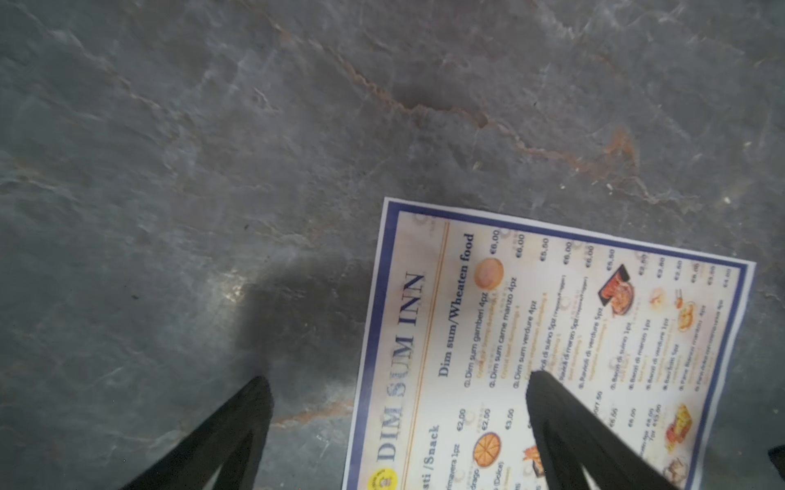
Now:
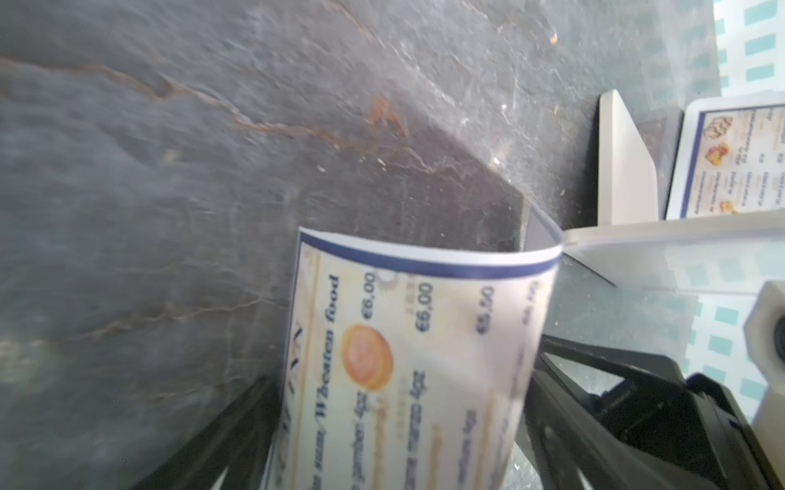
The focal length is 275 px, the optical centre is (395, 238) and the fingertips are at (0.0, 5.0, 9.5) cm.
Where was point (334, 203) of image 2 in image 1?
[564, 215]
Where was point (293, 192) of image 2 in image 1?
[539, 202]
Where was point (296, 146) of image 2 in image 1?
[549, 167]
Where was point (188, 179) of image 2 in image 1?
[481, 183]
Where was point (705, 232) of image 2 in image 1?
out of view
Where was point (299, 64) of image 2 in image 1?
[564, 104]
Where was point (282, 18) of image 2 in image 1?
[561, 71]
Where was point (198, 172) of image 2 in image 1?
[487, 179]
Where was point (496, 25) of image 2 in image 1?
[754, 60]
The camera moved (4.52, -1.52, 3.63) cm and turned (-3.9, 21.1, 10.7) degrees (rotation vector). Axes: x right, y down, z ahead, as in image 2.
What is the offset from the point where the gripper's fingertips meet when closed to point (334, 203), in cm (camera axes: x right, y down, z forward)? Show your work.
Match in image 1: (564, 215)
Lens distortion: small
Without the rotation = (564, 215) rotated by (3.9, -21.1, -10.7) degrees = (440, 182)
Parallax in x = 440 - 334 = 106 px
Pixels from centre = 440 - 395 = 45 px
Depth = (focal length × move right - pixels from centre × move ahead) / parallax = (275 × 4.52 - 45 × 3.63) / 106 = (1243 - 163.35) / 106 = 1079.65 / 106 = 10.2 cm
Right of the camera = (x - centre x) × depth / focal length = (334 - 395) × 10.2 / 275 = -2.3 cm
Down from the camera = (y - centre y) × depth / focal length = (203 - 238) × 10.2 / 275 = -1.3 cm
Offset = (right, down, depth) - fingertips = (-2.3, -1.3, 10.2) - (0.0, 5.0, 9.5) = (-2.3, -6.3, 0.7) cm
Between the fingers? no
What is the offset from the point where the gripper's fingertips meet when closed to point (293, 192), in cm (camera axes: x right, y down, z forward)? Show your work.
Match in image 1: (539, 202)
Lens distortion: small
Without the rotation = (539, 202) rotated by (3.9, -21.1, -10.7) degrees = (418, 173)
Parallax in x = 418 - 293 = 125 px
Pixels from centre = 418 - 395 = 23 px
Depth = (focal length × move right - pixels from centre × move ahead) / parallax = (275 × 4.52 - 23 × 3.63) / 125 = (1243 - 83.49) / 125 = 1159.51 / 125 = 9.3 cm
Right of the camera ≈ -3.5 cm
Down from the camera ≈ -1.4 cm
Offset = (right, down, depth) - fingertips = (-3.5, -1.4, 9.3) - (0.0, 5.0, 9.5) = (-3.5, -6.4, -0.2) cm
Between the fingers? no
